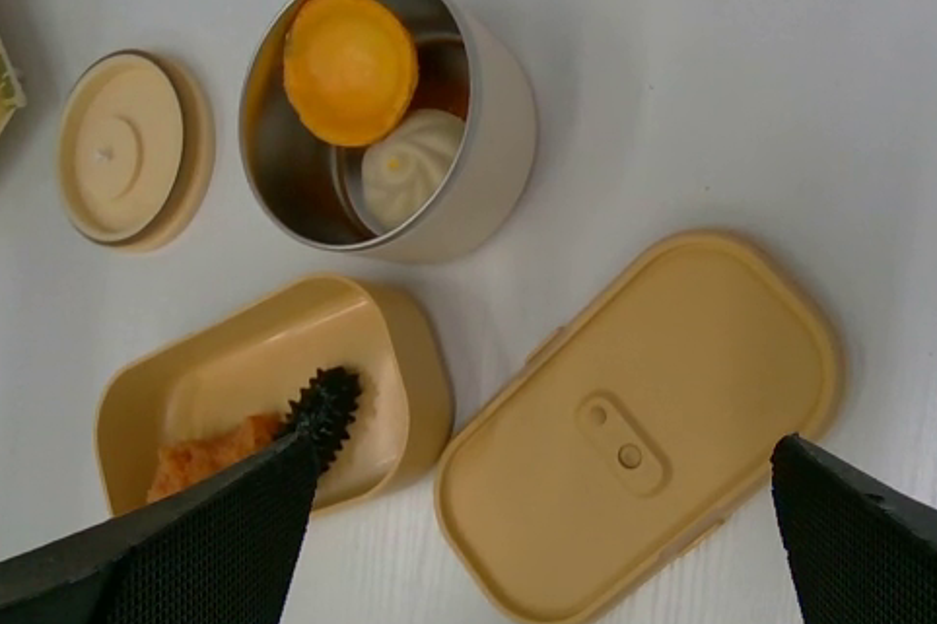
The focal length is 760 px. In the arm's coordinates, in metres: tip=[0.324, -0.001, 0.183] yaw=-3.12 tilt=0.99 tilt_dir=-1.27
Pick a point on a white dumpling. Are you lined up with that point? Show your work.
White dumpling: pixel (405, 164)
Where the gripper would land if lowered vertically: (702, 422)
Gap right in the picture ≈ -0.115 m
Gap up in the picture ≈ 0.105 m
Picture right, in the arm's axes = (cos(yaw), sin(yaw)) = (cos(-3.12), sin(-3.12)) = (-1.000, -0.022)
Picture up, in the arm's axes = (-sin(yaw), cos(yaw)) = (0.022, -1.000)
Move = gap right × picture right + gap up × picture up = -0.115 × (-1.000, -0.022) + 0.105 × (0.022, -1.000) = (0.117, -0.102) m
Goal = tip + move = (0.324, -0.001) + (0.117, -0.102) = (0.441, -0.103) m
Distance to move = √(0.117² + (-0.102)²) = 0.155 m
Lined up (within 0.02 m)? 0.155 ≥ 0.02, so no
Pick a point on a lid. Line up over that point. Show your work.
Lid: pixel (638, 426)
Where the gripper would land if lowered vertically: (702, 422)
Gap right in the picture ≈ -0.026 m
Gap up in the picture ≈ -0.002 m
Picture right, in the arm's axes = (cos(yaw), sin(yaw)) = (cos(-3.12), sin(-3.12)) = (-1.000, -0.022)
Picture up, in the arm's axes = (-sin(yaw), cos(yaw)) = (0.022, -1.000)
Move = gap right × picture right + gap up × picture up = -0.026 × (-1.000, -0.022) + (-0.002) × (0.022, -1.000) = (0.026, 0.003) m
Goal = tip + move = (0.324, -0.001) + (0.026, 0.003) = (0.350, 0.002) m
Distance to move = √(0.026² + 0.003²) = 0.026 m
Lined up before moving (within 0.02 m)? 0.026 ≥ 0.02, so no
